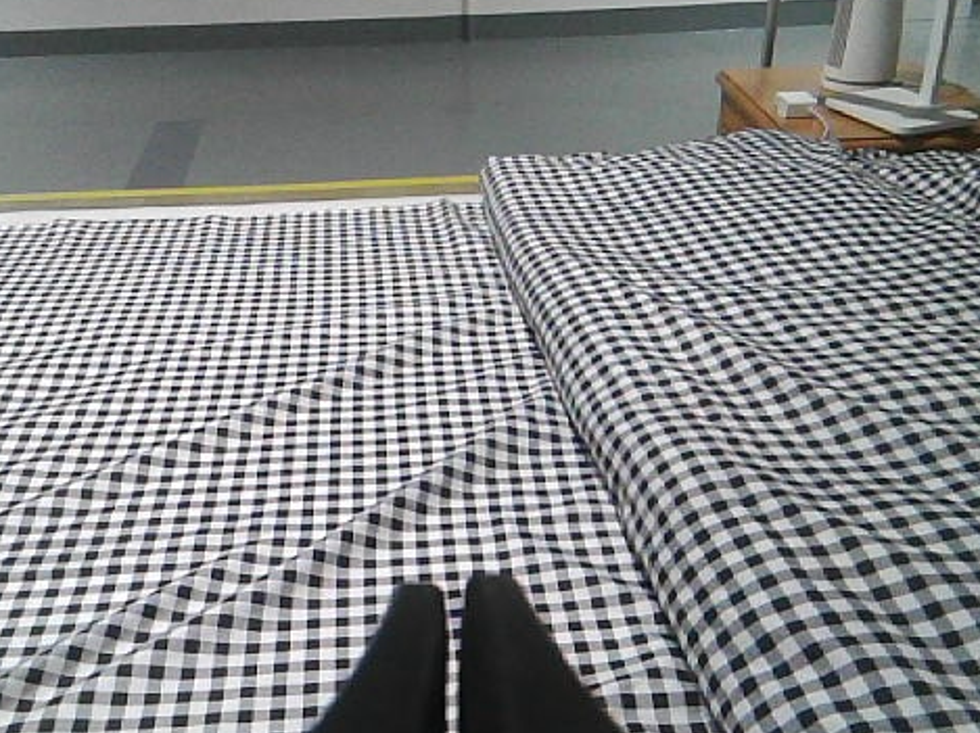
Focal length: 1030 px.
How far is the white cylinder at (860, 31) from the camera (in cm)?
182.2
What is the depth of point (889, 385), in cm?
84.4
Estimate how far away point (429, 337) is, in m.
1.134
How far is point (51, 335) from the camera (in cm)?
117.2
